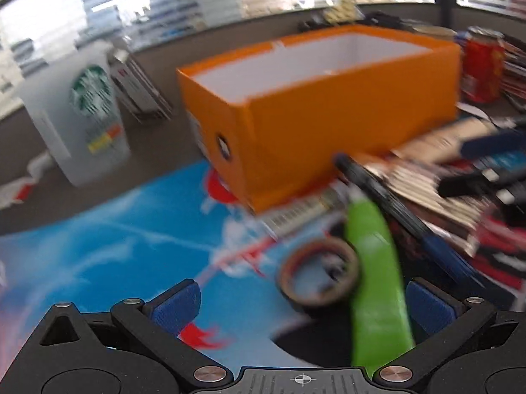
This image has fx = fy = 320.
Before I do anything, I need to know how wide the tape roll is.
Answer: 5.5 cm
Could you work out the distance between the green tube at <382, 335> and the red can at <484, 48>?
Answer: 41.9 cm
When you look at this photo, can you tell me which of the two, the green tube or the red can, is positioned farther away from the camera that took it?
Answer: The red can
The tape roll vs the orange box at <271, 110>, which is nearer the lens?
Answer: The tape roll
